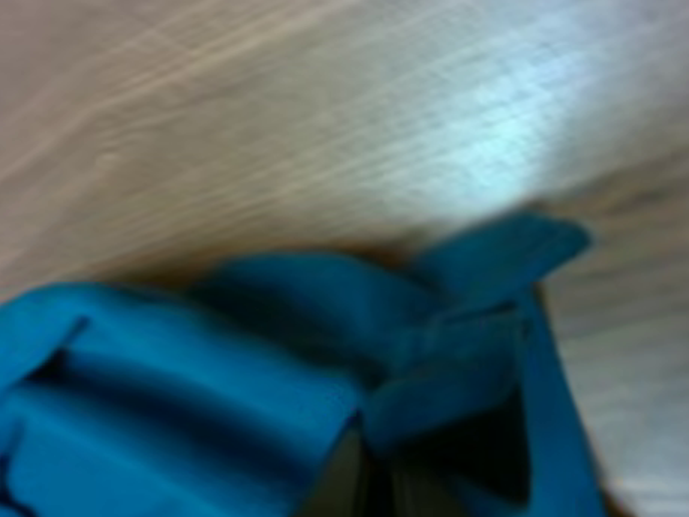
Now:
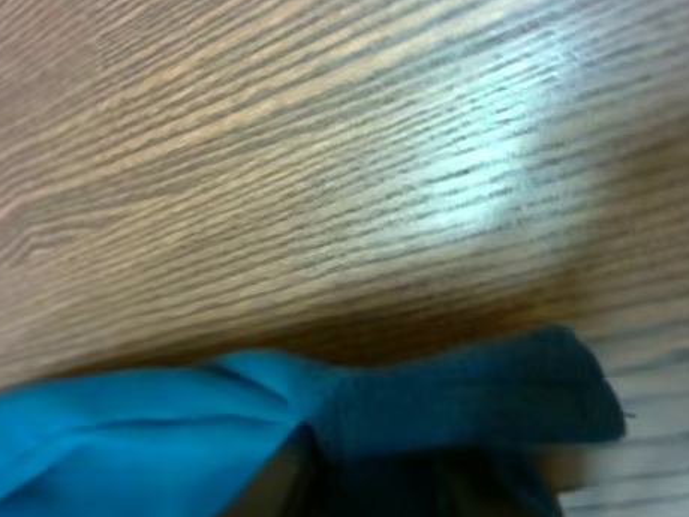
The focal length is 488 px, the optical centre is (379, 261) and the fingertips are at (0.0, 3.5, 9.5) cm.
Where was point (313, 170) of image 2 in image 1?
[354, 65]
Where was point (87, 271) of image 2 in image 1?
[151, 170]
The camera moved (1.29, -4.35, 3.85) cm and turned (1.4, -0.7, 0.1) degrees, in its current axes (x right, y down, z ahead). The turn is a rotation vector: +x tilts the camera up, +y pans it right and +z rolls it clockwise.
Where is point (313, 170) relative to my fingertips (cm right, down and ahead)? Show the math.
Same point in image 1: (354, 65)
Lens distortion: small
Without the rotation = (354, 65) rotated by (-1.4, 0.7, -0.1) degrees = (360, 79)
Parallax in y = 79 - 170 = -91 px
Pixels from centre = 79 - 261 = -182 px
Depth = (focal length * move down - pixels from centre * move ahead) / parallax = (488 * (-4.35) - (-182) * 3.85) / (-91) = (-2122.8 - (-700.7)) / (-91) = -1422.1 / (-91) = 15.6 cm
Right of the camera = (x - centre x) * depth / focal length = (313 - 379) * 15.6 / 488 = -2.1 cm
Down from the camera = (y - centre y) * depth / focal length = (170 - 261) * 15.6 / 488 = -2.9 cm
From the fingertips = (right, down, depth) - fingertips = (-2.1, -2.9, 15.6) - (0.0, 3.5, 9.5) = (-2.1, -6.4, 6.1) cm
Would the fingertips close on that exact spot? no
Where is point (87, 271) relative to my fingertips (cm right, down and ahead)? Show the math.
Same point in image 1: (151, 170)
Lens distortion: small
Without the rotation = (151, 170) rotated by (-1.4, 0.7, -0.1) degrees = (159, 183)
Parallax in y = 183 - 271 = -88 px
Pixels from centre = 183 - 261 = -78 px
Depth = (focal length * move down - pixels from centre * move ahead) / parallax = (488 * (-4.35) - (-78) * 3.85) / (-88) = (-2122.8 - (-300.3)) / (-88) = -1822.5 / (-88) = 20.7 cm
Right of the camera = (x - centre x) * depth / focal length = (87 - 379) * 20.7 / 488 = -12.4 cm
Down from the camera = (y - centre y) * depth / focal length = (271 - 261) * 20.7 / 488 = 0.4 cm
From the fingertips = (right, down, depth) - fingertips = (-12.4, 0.4, 20.7) - (0.0, 3.5, 9.5) = (-12.4, -3.1, 11.2) cm
Would the fingertips close on that exact spot? no
